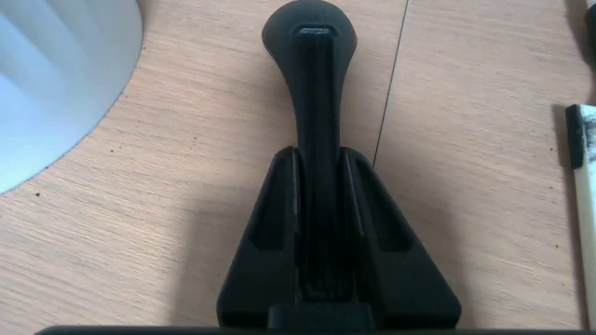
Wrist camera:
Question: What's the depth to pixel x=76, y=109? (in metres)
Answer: The depth is 0.137 metres.

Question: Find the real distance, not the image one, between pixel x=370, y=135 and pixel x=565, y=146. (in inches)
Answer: The distance is about 3.8 inches.

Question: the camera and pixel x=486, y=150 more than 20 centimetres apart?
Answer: No

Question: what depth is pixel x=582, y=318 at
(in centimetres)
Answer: Approximately 12.0 centimetres.

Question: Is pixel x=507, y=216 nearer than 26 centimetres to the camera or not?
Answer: Yes

